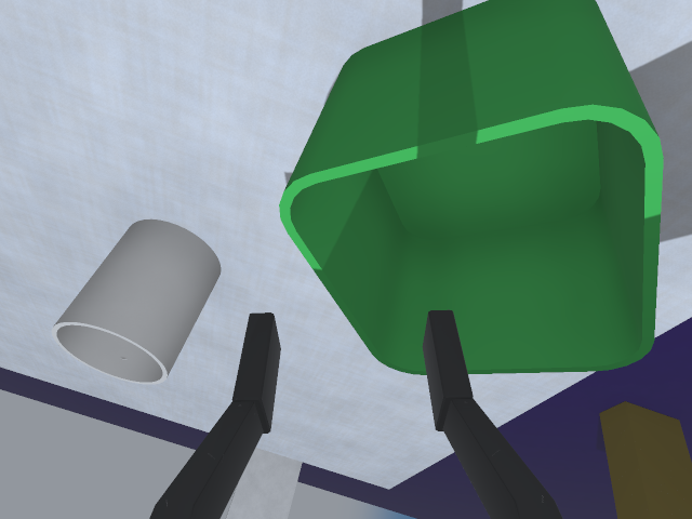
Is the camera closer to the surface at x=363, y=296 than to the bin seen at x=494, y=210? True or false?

true

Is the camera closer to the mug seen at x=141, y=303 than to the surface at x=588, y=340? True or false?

false

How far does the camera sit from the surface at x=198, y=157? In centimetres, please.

It's roughly 25.1 centimetres from the lens.

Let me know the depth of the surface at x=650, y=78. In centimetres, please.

Close to 17.2 centimetres.

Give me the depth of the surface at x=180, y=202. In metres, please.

The surface at x=180, y=202 sits about 0.282 metres away.

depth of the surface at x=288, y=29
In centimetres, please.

Approximately 18.7 centimetres.

